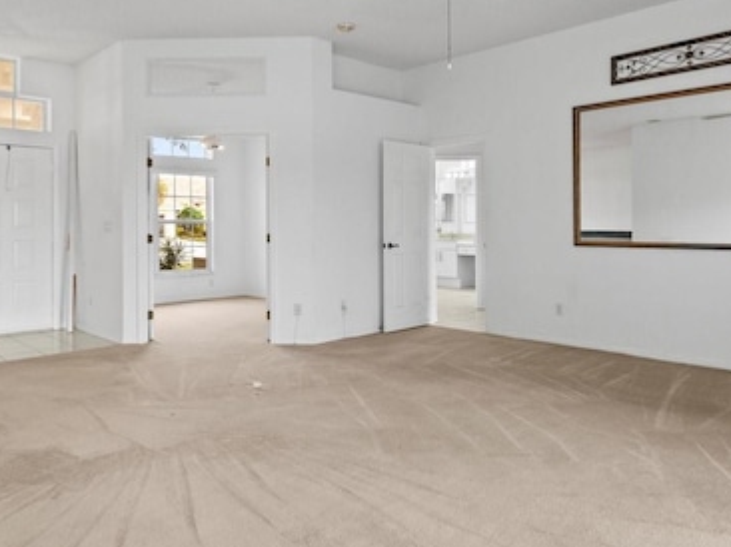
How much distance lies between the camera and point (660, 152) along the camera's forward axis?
5662mm

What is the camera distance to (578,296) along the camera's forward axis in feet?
20.5

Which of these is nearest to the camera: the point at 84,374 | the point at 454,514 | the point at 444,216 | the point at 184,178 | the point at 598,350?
the point at 454,514

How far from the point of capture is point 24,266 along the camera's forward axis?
699 cm

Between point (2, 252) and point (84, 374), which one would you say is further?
point (2, 252)

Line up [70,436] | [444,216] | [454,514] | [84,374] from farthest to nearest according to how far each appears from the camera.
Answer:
[444,216], [84,374], [70,436], [454,514]

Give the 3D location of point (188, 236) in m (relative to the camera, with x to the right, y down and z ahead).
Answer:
(-2.64, -0.57, 9.77)

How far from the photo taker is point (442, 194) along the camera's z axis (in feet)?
38.8

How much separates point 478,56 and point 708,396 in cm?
402

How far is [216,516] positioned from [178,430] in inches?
45.9

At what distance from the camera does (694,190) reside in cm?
551

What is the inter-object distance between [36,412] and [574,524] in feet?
10.3

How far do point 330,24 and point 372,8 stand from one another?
58 cm

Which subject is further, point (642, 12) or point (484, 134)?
point (484, 134)

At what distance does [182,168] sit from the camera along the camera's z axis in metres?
9.50

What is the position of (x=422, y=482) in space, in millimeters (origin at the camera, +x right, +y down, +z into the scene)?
(251, 924, 3094)

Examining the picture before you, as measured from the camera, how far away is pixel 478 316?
26.7ft

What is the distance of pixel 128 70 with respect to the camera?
6169 millimetres

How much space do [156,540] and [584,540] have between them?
1.57m

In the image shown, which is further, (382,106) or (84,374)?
(382,106)

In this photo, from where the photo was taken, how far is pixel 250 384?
486cm

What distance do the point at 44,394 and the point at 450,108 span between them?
4.91 m

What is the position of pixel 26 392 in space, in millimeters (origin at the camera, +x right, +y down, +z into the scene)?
(-2333, 805, 4577)
